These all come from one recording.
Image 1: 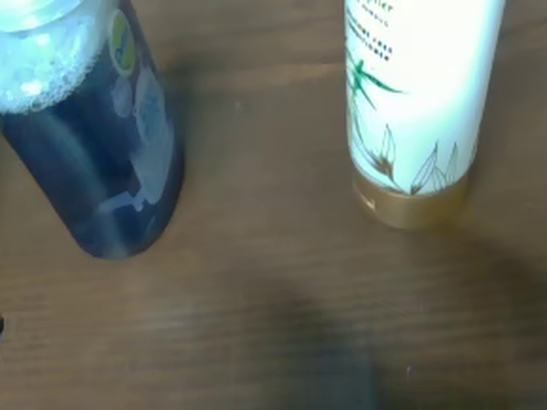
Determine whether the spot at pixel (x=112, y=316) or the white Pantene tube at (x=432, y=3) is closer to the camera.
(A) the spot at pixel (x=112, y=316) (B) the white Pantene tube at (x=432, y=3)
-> (B) the white Pantene tube at (x=432, y=3)
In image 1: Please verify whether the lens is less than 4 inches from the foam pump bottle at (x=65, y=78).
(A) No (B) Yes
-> (A) No
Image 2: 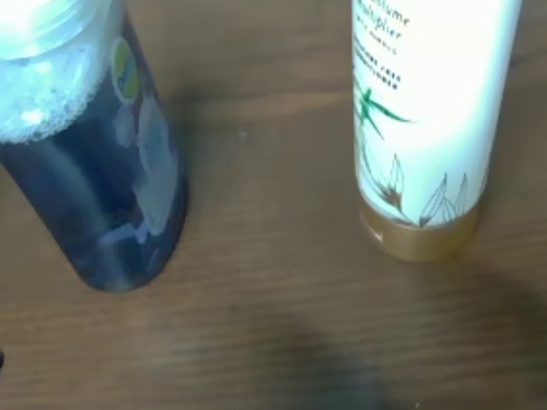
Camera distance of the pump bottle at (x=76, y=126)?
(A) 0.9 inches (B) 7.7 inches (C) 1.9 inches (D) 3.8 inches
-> (B) 7.7 inches
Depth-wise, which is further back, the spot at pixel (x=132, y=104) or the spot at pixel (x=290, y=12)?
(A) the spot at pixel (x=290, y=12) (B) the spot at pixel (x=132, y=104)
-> (A) the spot at pixel (x=290, y=12)
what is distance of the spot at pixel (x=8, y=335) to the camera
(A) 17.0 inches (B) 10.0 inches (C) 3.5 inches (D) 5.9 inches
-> (B) 10.0 inches
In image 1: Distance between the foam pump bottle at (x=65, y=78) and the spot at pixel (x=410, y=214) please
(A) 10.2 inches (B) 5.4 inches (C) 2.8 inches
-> (B) 5.4 inches
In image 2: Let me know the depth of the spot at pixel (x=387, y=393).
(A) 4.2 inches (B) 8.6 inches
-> (B) 8.6 inches
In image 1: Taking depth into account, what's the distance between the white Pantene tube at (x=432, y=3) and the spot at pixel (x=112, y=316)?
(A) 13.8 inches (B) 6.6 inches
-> (B) 6.6 inches
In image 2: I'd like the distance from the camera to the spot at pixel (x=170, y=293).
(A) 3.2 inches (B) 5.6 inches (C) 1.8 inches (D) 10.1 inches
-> (D) 10.1 inches
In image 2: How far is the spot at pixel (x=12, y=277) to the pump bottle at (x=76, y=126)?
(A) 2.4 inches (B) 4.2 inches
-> (B) 4.2 inches
